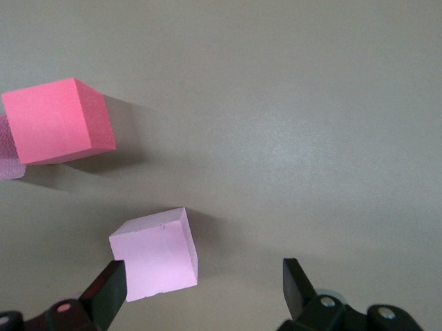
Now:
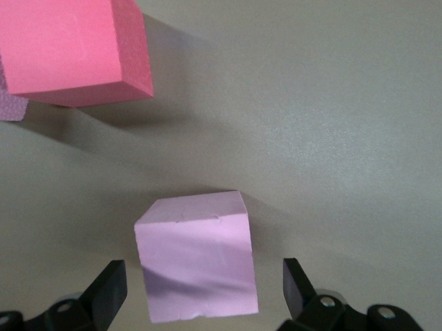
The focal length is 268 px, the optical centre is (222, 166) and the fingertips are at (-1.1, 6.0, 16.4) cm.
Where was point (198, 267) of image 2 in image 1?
[153, 260]
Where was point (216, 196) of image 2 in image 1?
[166, 212]
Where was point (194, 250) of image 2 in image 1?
[149, 248]
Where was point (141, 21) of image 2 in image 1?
[102, 101]
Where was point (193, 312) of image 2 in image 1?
[154, 290]
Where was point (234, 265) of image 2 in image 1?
[176, 255]
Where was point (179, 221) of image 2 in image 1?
[137, 230]
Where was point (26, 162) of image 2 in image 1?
[28, 206]
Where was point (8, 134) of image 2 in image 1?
[13, 188]
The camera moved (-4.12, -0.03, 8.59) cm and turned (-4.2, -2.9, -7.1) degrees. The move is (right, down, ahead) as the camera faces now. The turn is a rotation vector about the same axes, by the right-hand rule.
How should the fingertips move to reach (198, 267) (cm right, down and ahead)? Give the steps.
Match in image 1: (153, 260)
Lens distortion: small
With the camera's turn undone = (153, 260) rotated by (4.2, 2.9, 7.1) degrees = (159, 229)
Shift in x = 159 − 198 = -39 px
Pixels from centre = 159 − 222 = -63 px
Depth = (focal length × move right − pixels from centre × move ahead) / shift = (268 × (-4.12) − (-63) × 8.59) / (-39) = (-1104.16 − (-541.17)) / (-39) = -562.99 / (-39) = 14.4 cm
Right of the camera = (x − centre x) × depth / focal length = (198 − 222) × 14.4 / 268 = -1.3 cm
Down from the camera = (y − centre y) × depth / focal length = (267 − 166) × 14.4 / 268 = 5.4 cm
Offset = (right, down, depth) − fingertips = (-1.3, 5.4, 14.4) − (-1.1, 6.0, 16.4) = (-0.2, -0.6, -2.0) cm
Is that point where the fingertips would close? yes
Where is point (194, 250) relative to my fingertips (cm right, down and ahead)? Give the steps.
Match in image 1: (149, 248)
Lens distortion: small
With the camera's turn undone = (149, 248) rotated by (4.2, 2.9, 7.1) degrees = (156, 218)
Shift in x = 156 − 194 = -38 px
Pixels from centre = 156 − 222 = -66 px
Depth = (focal length × move right − pixels from centre × move ahead) / shift = (268 × (-4.12) − (-66) × 8.59) / (-38) = (-1104.16 − (-566.94)) / (-38) = -537.22 / (-38) = 14.1 cm
Right of the camera = (x − centre x) × depth / focal length = (194 − 222) × 14.1 / 268 = -1.5 cm
Down from the camera = (y − centre y) × depth / focal length = (250 − 166) × 14.1 / 268 = 4.4 cm
Offset = (right, down, depth) − fingertips = (-1.5, 4.4, 14.1) − (-1.1, 6.0, 16.4) = (-0.4, -1.6, -2.3) cm
Is that point where the fingertips would close? no
